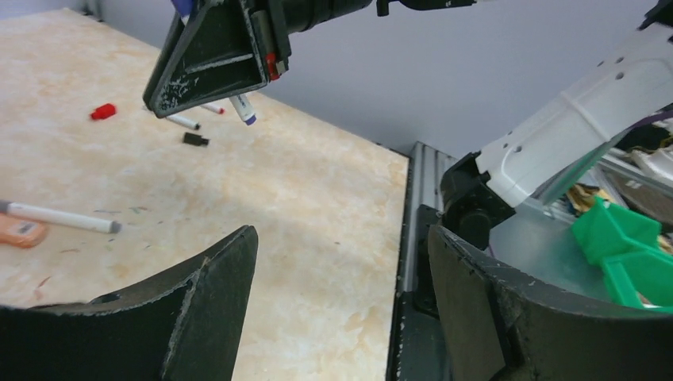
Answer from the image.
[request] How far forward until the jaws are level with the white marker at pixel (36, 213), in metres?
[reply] 0.109 m
